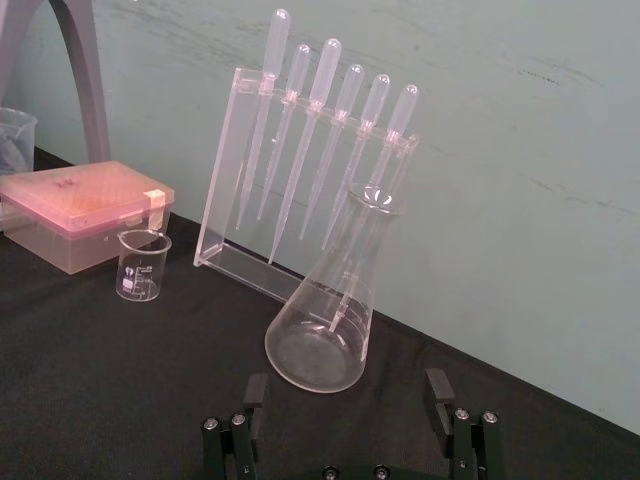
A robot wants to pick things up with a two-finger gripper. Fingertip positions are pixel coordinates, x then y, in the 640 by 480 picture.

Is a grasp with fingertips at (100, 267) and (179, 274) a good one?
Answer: Yes

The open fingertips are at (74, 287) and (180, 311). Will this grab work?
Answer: No

